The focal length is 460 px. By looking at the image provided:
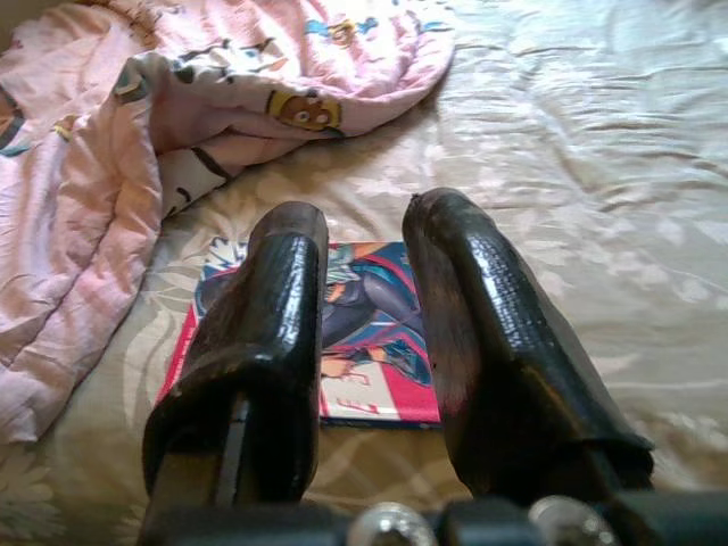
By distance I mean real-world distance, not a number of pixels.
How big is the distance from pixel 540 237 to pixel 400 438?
0.214 m

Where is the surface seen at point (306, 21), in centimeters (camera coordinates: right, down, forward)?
(-7.9, -35.1, 65.2)

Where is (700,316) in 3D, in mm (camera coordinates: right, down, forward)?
(245, 36, 330)

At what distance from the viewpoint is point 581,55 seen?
0.633 meters

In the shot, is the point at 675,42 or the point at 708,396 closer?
the point at 708,396

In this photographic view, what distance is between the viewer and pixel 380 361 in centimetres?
30.3

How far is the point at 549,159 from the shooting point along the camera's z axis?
1.545ft

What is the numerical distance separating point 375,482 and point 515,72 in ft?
1.778

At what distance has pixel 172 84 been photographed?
39.0 centimetres

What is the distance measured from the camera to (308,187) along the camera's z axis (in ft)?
1.465

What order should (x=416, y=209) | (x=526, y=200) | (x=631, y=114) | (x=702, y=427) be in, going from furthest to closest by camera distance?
(x=631, y=114), (x=526, y=200), (x=702, y=427), (x=416, y=209)

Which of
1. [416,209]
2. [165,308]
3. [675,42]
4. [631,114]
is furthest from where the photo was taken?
[675,42]

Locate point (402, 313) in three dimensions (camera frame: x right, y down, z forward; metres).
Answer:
(0.028, 0.033, 0.326)

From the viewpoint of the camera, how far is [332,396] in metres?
0.288

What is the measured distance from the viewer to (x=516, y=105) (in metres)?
0.547

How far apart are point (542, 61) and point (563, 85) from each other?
0.223 ft

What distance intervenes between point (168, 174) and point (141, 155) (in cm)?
3.8

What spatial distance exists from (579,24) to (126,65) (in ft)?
2.148

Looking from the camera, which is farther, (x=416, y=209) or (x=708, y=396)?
(x=708, y=396)

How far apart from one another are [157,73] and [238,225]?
141 millimetres

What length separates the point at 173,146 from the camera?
426 mm

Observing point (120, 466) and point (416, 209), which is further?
point (120, 466)

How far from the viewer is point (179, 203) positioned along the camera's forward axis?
0.412 meters
